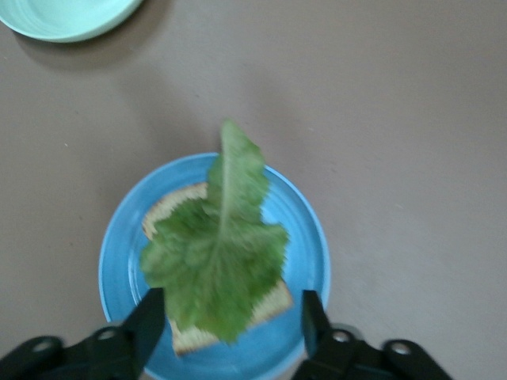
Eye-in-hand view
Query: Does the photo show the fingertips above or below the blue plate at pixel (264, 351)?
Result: above
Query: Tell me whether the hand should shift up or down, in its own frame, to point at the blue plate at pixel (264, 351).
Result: down
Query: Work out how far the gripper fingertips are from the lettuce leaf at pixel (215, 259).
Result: 0.086 metres
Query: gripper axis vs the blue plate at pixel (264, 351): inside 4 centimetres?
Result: no
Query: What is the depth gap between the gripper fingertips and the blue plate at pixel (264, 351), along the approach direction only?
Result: 0.079 metres
